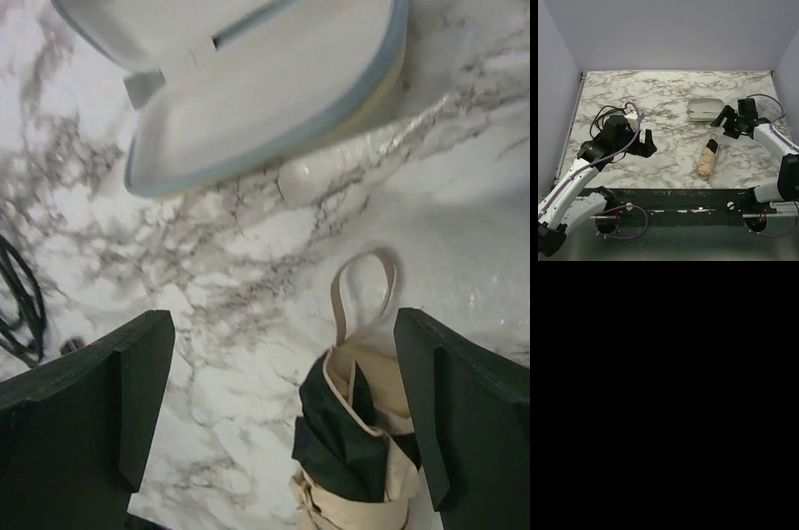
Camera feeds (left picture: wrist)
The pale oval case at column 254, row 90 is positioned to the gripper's left.
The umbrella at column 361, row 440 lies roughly 0.095 meters from the fingertips.
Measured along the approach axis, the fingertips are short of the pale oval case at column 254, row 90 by 0.144 meters.
